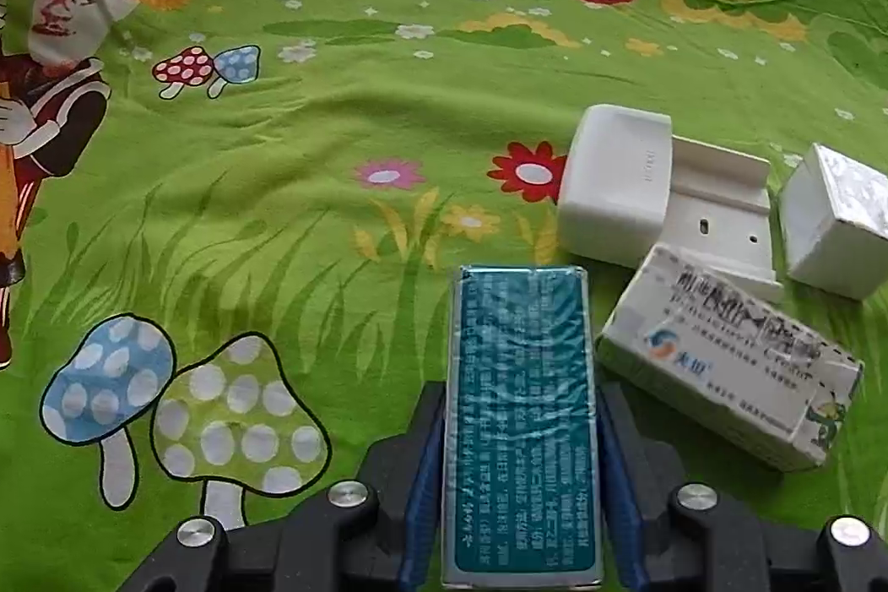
Work out how far the white open tray near x=714, y=218 is from the camera's viewpoint. (Unit: inches) No need to be exact.

7 inches

hey which is further back, the cartoon-print cloth near x=275, y=201 or the teal box near x=520, y=420

the cartoon-print cloth

The long white carton near x=731, y=361 is how far from the white rounded case near x=617, y=184? (Unit: inches) No need to be exact.

3 inches

What distance is the small silver-topped cube near x=845, y=226 from the camera at? (Unit: inches) No need to be exact.

6 inches

